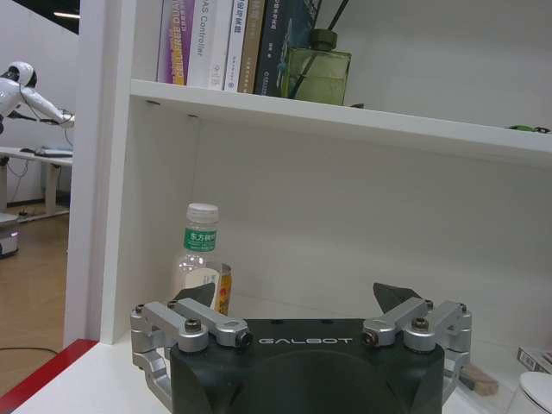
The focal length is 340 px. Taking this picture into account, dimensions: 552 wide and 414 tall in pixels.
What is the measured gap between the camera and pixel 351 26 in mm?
577

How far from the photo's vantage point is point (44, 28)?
149.11 inches

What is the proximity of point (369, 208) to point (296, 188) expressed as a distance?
0.454 ft

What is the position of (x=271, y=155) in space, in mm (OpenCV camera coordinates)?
(-11, -103, 627)

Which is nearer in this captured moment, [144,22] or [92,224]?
[144,22]

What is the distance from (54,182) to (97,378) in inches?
149.24

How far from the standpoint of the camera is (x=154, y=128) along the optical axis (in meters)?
0.47

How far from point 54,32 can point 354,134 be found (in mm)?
4760

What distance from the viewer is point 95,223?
70.4cm

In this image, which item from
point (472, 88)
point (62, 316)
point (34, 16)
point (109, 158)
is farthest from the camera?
point (34, 16)

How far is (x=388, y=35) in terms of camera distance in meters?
0.57

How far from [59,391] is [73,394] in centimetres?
1.7

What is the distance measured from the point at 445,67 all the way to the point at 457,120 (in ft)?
0.30

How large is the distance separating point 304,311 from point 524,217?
0.42 metres

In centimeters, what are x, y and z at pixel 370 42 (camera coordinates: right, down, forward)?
(16.0, -28.9, 57.7)

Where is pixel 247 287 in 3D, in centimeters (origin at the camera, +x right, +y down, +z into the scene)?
(-5.7, 15.0, 67.2)

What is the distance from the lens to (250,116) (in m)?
0.45

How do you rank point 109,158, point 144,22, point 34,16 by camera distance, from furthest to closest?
point 34,16
point 109,158
point 144,22

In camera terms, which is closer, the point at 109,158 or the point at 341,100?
the point at 341,100

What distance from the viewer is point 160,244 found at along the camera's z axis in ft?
1.82

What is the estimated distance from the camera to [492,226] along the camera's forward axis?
1.955 ft

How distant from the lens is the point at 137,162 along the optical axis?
44.1 centimetres

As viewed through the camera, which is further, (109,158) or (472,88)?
(109,158)
